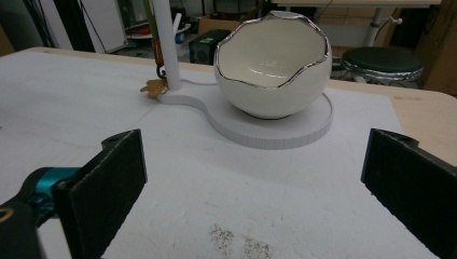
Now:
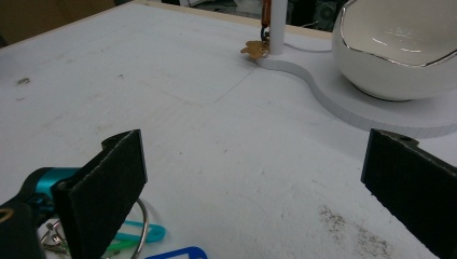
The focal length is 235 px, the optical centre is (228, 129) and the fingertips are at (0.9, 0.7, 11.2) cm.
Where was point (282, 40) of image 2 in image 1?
[179, 77]
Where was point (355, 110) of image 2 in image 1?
[241, 131]
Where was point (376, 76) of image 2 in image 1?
[249, 99]
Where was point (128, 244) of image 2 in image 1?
out of view
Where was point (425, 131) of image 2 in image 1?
[297, 140]
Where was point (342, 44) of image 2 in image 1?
[220, 75]
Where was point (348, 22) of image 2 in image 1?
[223, 57]
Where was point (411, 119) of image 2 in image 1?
[286, 132]
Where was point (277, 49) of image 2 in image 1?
[175, 85]
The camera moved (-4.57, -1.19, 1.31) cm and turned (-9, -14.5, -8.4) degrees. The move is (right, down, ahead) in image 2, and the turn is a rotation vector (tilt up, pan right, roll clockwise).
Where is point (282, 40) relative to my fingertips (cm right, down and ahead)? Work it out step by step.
Same point in image 1: (179, 77)
Lens distortion: small
With the camera's turn undone = (179, 77) rotated by (9, 14.5, 8.4) degrees = (249, 35)
Parallax in x = 249 - 282 = -33 px
Pixels from centre = 249 - 228 = 21 px
Depth = (focal length * move right - pixels from centre * move ahead) / parallax = (235 * (-4.57) - 21 * 1.31) / (-33) = (-1073.95 - 27.51) / (-33) = -1101.46 / (-33) = 33.4 cm
Right of the camera = (x - centre x) * depth / focal length = (282 - 228) * 33.4 / 235 = 7.7 cm
Down from the camera = (y - centre y) * depth / focal length = (40 - 129) * 33.4 / 235 = -12.6 cm
Offset = (right, down, depth) - fingertips = (7.7, -12.6, 33.4) - (0.9, 0.7, 11.2) = (6.8, -13.3, 22.2) cm
Would the fingertips close on that exact spot? no
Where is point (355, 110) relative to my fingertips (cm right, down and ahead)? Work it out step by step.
Same point in image 1: (241, 131)
Lens distortion: small
With the camera's turn undone = (241, 131) rotated by (9, 14.5, 8.4) degrees = (306, 100)
Parallax in x = 306 - 355 = -49 px
Pixels from centre = 306 - 228 = 78 px
Depth = (focal length * move right - pixels from centre * move ahead) / parallax = (235 * (-4.57) - 78 * 1.31) / (-49) = (-1073.95 - 102.18) / (-49) = -1176.13 / (-49) = 24.0 cm
Right of the camera = (x - centre x) * depth / focal length = (355 - 228) * 24.0 / 235 = 13.0 cm
Down from the camera = (y - centre y) * depth / focal length = (110 - 129) * 24.0 / 235 = -1.9 cm
Offset = (right, down, depth) - fingertips = (13.0, -1.9, 24.0) - (0.9, 0.7, 11.2) = (12.1, -2.6, 12.8) cm
Would the fingertips close on that exact spot? no
